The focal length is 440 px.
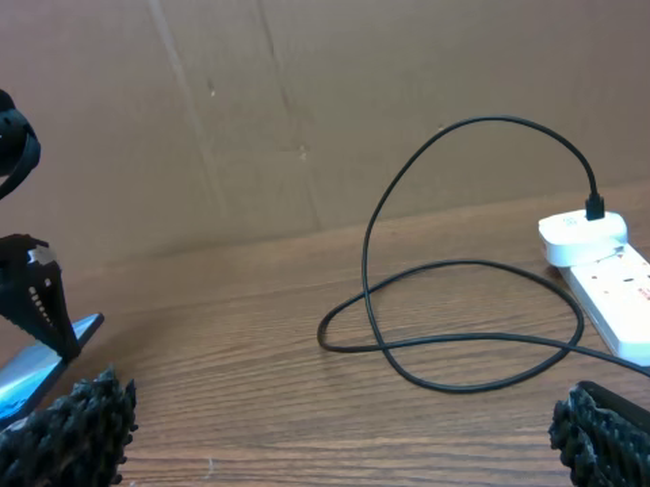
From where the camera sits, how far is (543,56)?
0.505 metres

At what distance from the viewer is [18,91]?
0.660 metres

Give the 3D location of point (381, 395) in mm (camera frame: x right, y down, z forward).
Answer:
(44, 118, 337)

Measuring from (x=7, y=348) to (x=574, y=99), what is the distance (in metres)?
0.778

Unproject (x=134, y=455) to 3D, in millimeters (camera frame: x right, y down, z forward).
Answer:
(-148, 166, 354)

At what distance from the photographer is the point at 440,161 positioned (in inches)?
22.91

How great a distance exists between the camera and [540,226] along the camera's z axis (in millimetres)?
402

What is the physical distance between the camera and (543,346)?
334 mm

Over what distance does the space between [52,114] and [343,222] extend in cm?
45.4

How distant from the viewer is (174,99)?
2.038 feet

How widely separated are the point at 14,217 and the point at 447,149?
2.313ft

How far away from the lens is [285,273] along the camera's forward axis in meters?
0.564

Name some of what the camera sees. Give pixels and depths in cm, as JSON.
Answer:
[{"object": "brown cardboard wall", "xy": [332, 110], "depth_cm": 58.4}]

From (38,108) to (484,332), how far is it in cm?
68.4

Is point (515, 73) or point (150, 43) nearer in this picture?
point (515, 73)

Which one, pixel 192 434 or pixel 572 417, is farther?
pixel 192 434

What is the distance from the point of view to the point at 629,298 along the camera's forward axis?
0.318 meters

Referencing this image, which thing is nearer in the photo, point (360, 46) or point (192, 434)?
point (192, 434)
